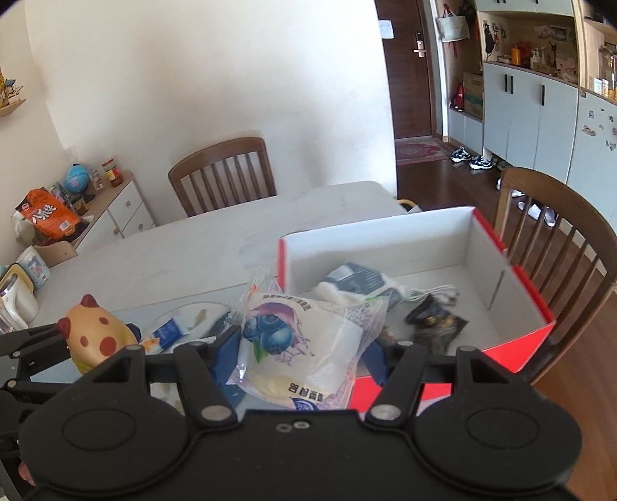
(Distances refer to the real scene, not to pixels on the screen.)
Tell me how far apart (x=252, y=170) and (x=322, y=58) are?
608 mm

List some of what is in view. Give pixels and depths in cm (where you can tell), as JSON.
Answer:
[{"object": "blueberry snack packet", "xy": [301, 347], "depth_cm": 11.8}, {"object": "orange bag", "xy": [48, 216]}]

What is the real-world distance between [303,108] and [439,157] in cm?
186.3

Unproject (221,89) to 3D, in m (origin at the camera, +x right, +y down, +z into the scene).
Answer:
(-0.350, -0.746, 1.040)

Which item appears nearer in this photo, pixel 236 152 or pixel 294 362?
pixel 294 362

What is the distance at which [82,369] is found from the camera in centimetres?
13.3

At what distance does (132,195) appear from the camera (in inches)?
47.27

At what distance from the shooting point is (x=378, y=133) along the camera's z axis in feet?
4.07

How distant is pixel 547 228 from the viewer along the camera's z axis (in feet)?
4.63

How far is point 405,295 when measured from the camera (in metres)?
0.37

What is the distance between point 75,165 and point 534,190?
1865mm

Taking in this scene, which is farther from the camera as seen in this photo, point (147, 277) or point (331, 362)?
point (147, 277)

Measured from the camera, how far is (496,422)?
0.04 meters

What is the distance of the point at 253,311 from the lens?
13.6 centimetres

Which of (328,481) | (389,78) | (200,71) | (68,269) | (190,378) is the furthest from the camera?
(389,78)

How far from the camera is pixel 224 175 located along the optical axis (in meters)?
1.27

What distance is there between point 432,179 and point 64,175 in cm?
258.1

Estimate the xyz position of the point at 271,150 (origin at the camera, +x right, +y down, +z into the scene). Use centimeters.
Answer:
(-14.8, -52.3, 125.8)
